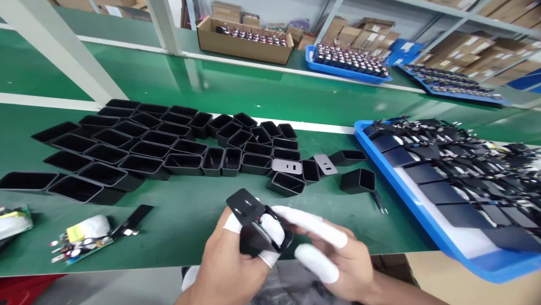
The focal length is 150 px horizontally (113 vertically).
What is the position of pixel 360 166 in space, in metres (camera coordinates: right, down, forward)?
(0.225, 0.046, 0.397)

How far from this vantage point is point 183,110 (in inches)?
11.52

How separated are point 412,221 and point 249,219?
38.4cm

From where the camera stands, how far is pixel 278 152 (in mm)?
316

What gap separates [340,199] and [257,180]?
18.0 cm

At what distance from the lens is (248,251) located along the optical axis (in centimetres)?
17.4

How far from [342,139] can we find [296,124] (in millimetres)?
142

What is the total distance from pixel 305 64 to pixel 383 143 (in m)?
0.654

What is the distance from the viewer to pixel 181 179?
26.3 centimetres

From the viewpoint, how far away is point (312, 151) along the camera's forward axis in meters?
0.383

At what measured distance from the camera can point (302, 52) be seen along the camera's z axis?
2.774 feet

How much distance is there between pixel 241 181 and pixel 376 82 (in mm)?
897

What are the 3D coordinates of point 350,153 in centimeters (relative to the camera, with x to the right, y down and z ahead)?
(17.2, 0.2, 33.6)

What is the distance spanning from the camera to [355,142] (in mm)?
442

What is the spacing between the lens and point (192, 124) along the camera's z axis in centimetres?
27.7

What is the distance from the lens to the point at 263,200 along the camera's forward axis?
27.9cm

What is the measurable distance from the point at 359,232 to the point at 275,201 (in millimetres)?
169

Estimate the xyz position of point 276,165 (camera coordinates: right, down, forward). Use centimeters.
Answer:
(1.0, 3.2, 26.8)
